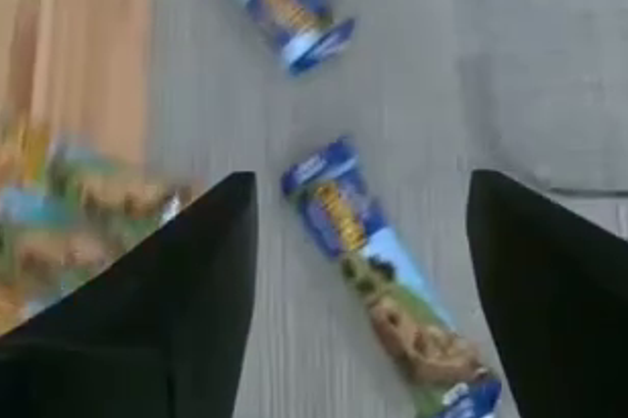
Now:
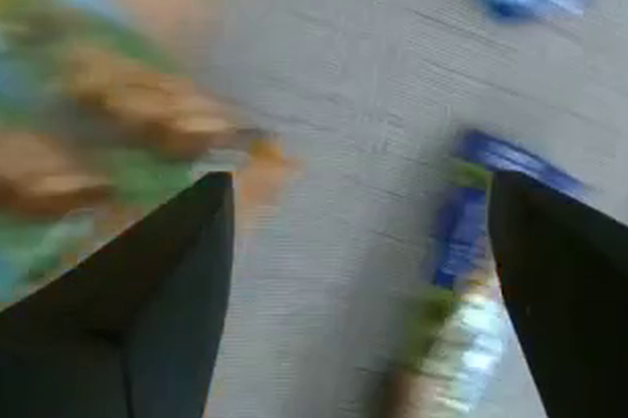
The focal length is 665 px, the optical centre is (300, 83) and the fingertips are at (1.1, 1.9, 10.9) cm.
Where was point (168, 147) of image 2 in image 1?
[138, 211]
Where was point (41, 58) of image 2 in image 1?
[64, 191]
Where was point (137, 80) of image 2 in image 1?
[110, 183]
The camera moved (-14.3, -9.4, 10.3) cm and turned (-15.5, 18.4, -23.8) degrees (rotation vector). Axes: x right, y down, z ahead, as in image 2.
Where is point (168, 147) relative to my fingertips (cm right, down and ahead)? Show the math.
In image 1: (138, 211)
Lens distortion: small
Corrected for the turn = (138, 211) rotated by (15.5, -18.4, 23.8) degrees = (-118, -98)
Parallax in x = -118 − 168 = -286 px
Pixels from centre = -118 − 300 = -418 px
Depth = (focal length × move right − pixels from centre × move ahead) ÷ parallax = (665 × (-14.3) − (-418) × 10.3) ÷ (-286) = (-9509.5 − (-4305.4)) ÷ (-286) = -5204.1 ÷ (-286) = 18.2 cm
Right of the camera = (x − centre x) × depth ÷ focal length = (168 − 300) × 18.2 ÷ 665 = -3.6 cm
Down from the camera = (y − centre y) × depth ÷ focal length = (147 − 83) × 18.2 ÷ 665 = 1.8 cm
Offset = (right, down, depth) − fingertips = (-3.6, 1.8, 18.2) − (1.1, 1.9, 10.9) = (-4.7, -0.1, 7.3) cm
Is that point where the fingertips would close? no
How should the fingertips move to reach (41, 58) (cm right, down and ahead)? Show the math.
In image 1: (64, 191)
Lens distortion: small
Corrected for the turn = (64, 191) rotated by (15.5, -18.4, 23.8) degrees = (-209, -161)
Parallax in x = -209 − 41 = -250 px
Pixels from centre = -209 − 300 = -509 px
Depth = (focal length × move right − pixels from centre × move ahead) ÷ parallax = (665 × (-14.3) − (-509) × 10.3) ÷ (-250) = (-9509.5 − (-5242.7)) ÷ (-250) = -4266.8 ÷ (-250) = 17.1 cm
Right of the camera = (x − centre x) × depth ÷ focal length = (41 − 300) × 17.1 ÷ 665 = -6.7 cm
Down from the camera = (y − centre y) × depth ÷ focal length = (58 − 83) × 17.1 ÷ 665 = -0.6 cm
Offset = (right, down, depth) − fingertips = (-6.7, -0.6, 17.1) − (1.1, 1.9, 10.9) = (-7.8, -2.5, 6.2) cm
Is that point where the fingertips would close? no
